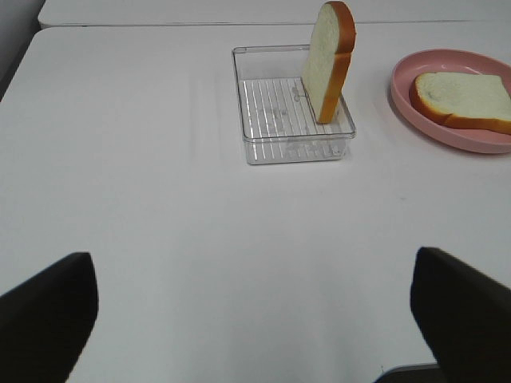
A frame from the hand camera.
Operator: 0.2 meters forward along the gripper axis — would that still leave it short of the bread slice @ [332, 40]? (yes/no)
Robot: Yes
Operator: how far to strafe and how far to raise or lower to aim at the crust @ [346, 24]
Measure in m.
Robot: 0.11 meters right; 0.07 meters up
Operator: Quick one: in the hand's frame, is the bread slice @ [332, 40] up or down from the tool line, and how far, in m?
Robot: 0.05 meters up
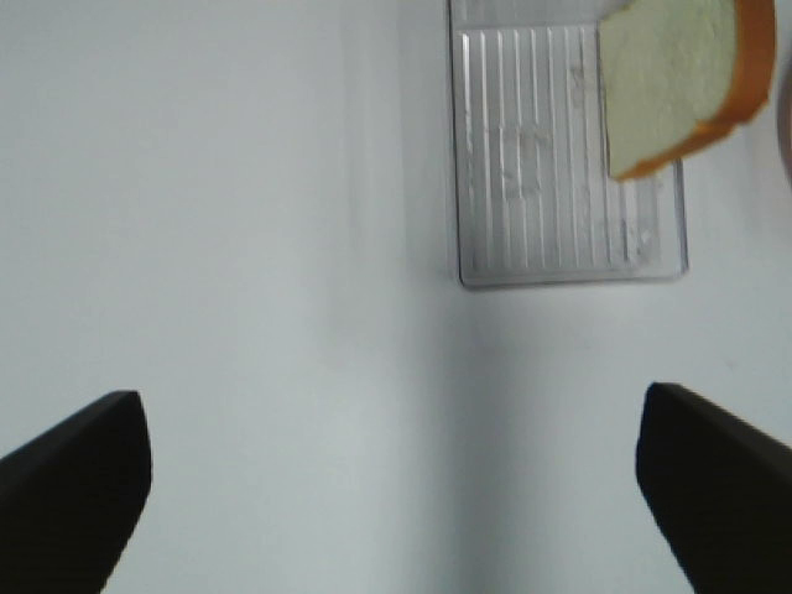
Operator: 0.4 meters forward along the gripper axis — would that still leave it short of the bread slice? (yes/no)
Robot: No
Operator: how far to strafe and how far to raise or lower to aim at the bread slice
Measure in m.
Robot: 0.15 meters right; 0.06 meters up
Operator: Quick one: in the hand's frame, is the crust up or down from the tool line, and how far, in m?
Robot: 0.05 meters up
